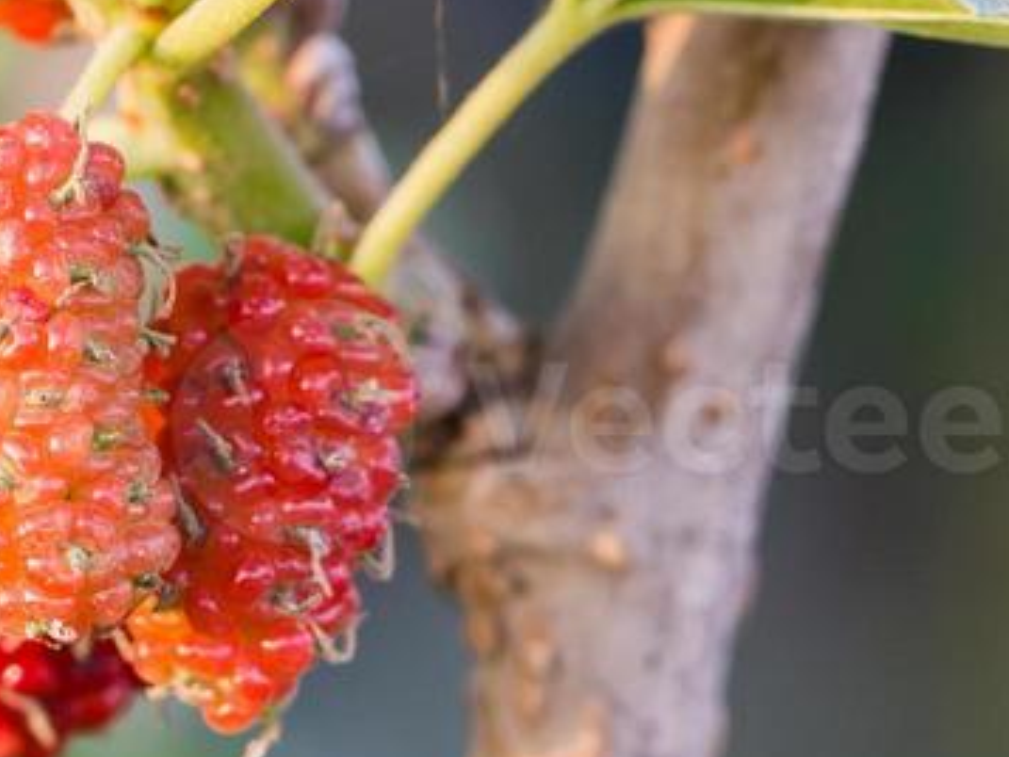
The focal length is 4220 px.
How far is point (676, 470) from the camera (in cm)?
23.0
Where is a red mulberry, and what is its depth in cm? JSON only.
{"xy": [32, 374], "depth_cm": 19.6}
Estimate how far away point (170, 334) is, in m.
0.210
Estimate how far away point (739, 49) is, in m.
0.228
